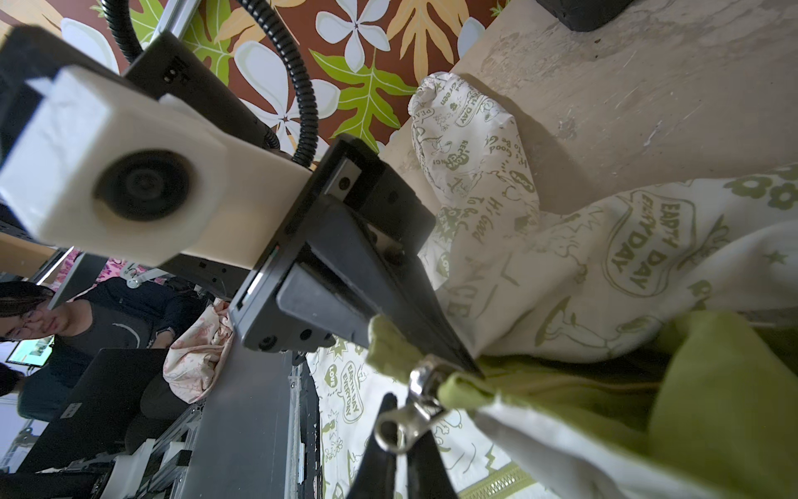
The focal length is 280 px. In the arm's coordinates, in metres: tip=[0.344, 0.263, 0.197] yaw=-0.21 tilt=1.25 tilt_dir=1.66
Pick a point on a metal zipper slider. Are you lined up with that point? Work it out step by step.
Metal zipper slider: at (414, 418)
Where the gripper would land, going straight down: (563, 452)
Offset right in the image ≈ 0.018 m (measured parallel to the ground, though from here the point appears left of the landing spot)
Offset up in the image ≈ -0.006 m (measured parallel to the ground, though from here the point appears above the landing spot)
Image right, in the arm's axes = (cos(yaw), sin(yaw)) = (cos(-0.21), sin(-0.21)) = (0.978, -0.208)
Image up, in the arm's axes = (-sin(yaw), cos(yaw)) = (0.208, 0.978)
Move = offset right * image right + offset up * image up = 0.018 * (0.978, -0.208) + (-0.006) * (0.208, 0.978) = (0.016, -0.010) m
Target = tip + move = (0.344, 0.263) + (0.016, -0.010) = (0.360, 0.253) m
Distance to move = sqrt(0.016^2 + (-0.010)^2) = 0.019 m
Lined up (within 0.02 m)? 0.019 < 0.02, so yes
